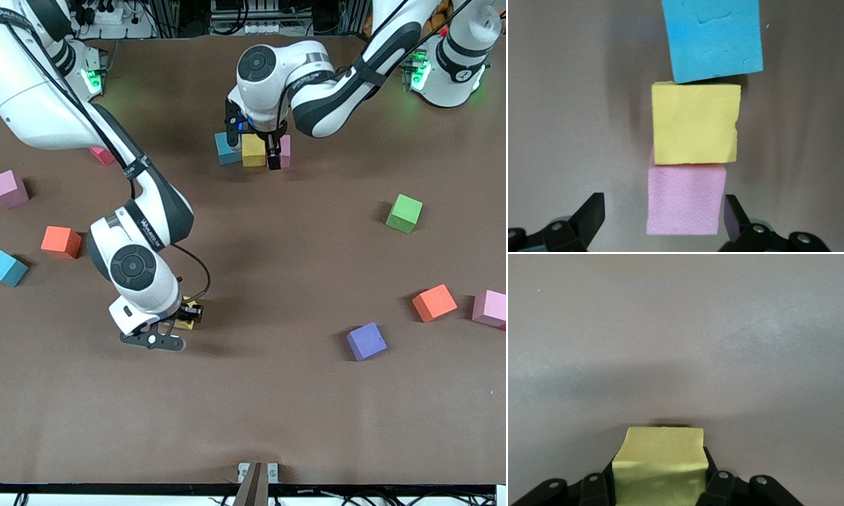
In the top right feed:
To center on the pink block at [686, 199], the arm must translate right.
